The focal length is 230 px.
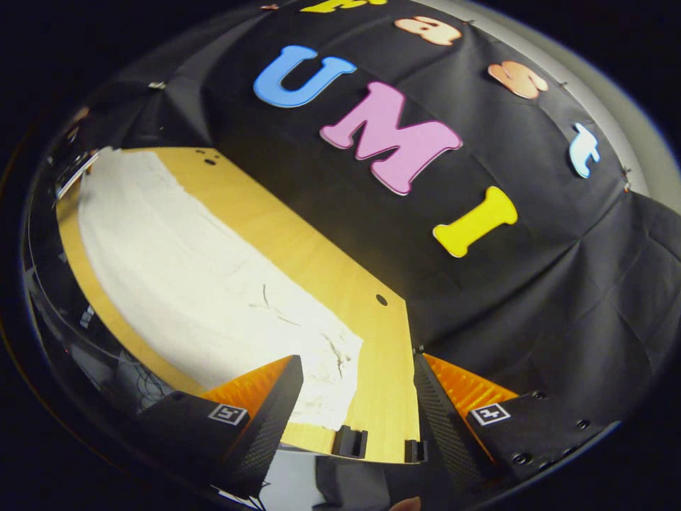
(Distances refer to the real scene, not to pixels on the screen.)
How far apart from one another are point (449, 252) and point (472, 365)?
1.783ft

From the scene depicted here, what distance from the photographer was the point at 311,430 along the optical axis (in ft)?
0.841

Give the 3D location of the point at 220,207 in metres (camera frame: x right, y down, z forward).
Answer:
(-0.328, -0.148, 0.548)

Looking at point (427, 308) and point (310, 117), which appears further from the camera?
point (427, 308)

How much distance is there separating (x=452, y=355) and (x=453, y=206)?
67.6 centimetres

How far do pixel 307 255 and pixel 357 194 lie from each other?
0.279 m

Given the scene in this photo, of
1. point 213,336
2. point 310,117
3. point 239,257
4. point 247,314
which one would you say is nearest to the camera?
point 213,336

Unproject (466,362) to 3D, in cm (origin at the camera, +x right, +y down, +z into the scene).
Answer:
(50.8, 49.8, 73.3)

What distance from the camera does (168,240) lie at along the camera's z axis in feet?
1.115

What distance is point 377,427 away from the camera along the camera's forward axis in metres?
0.320

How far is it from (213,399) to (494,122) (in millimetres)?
880

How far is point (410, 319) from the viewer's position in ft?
3.045

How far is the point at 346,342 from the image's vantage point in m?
0.488

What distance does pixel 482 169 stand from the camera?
1.888ft

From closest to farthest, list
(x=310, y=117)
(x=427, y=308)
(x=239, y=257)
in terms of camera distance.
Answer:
(x=239, y=257) → (x=310, y=117) → (x=427, y=308)

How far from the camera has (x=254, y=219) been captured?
0.627m

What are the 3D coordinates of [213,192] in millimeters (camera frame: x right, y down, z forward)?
(-376, -209, 571)

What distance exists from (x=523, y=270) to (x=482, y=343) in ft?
1.264

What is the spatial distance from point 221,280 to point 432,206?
0.641m

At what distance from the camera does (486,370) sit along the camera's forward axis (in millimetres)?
664

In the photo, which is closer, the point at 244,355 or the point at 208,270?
the point at 244,355

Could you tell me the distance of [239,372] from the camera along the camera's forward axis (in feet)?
0.860

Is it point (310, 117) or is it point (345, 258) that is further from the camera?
point (345, 258)
